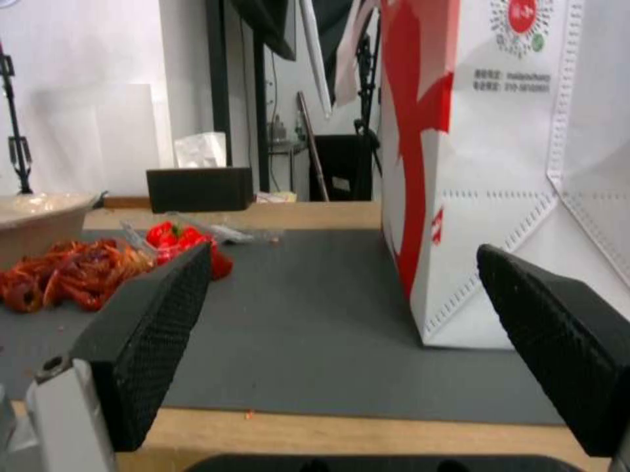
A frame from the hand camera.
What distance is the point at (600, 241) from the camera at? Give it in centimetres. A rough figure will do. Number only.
24
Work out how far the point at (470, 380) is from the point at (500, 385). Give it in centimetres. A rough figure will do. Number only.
2
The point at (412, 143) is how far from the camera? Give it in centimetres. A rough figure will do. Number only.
28
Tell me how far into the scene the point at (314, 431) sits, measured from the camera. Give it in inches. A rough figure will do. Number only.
8
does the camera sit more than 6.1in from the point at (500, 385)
Yes
